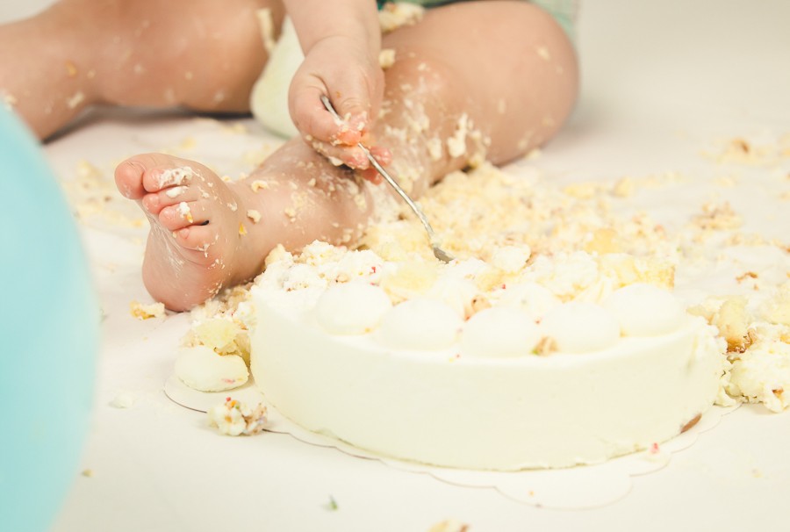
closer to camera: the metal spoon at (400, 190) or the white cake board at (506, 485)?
the white cake board
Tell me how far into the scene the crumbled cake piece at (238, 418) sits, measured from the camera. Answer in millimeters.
706 millimeters
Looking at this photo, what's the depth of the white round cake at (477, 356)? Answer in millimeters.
671 millimeters
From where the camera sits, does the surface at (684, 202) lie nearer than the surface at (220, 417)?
no
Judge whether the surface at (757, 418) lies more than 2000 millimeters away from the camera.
no
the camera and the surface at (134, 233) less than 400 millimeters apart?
no
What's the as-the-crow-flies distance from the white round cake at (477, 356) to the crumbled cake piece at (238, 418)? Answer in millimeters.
119 millimeters
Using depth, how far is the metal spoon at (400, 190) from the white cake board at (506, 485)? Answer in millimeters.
240 millimeters
